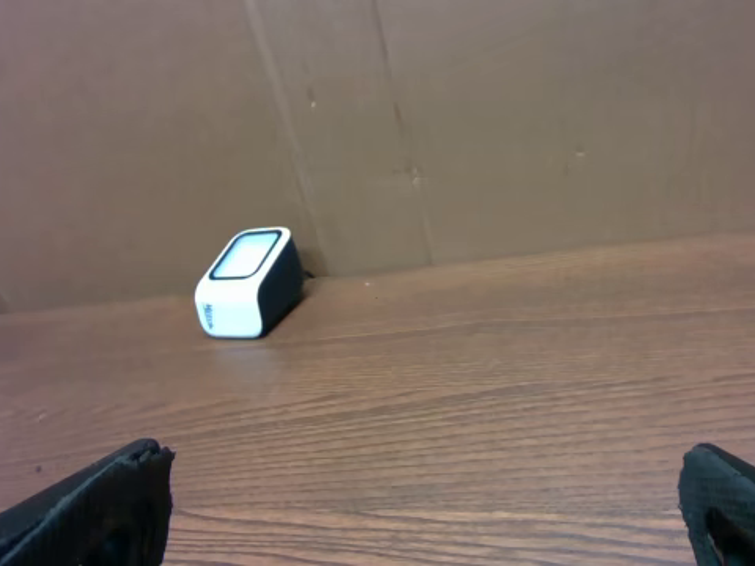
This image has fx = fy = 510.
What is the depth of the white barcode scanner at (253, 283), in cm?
56.4
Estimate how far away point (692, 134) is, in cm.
53.8
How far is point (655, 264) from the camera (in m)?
0.539
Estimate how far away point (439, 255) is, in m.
0.659
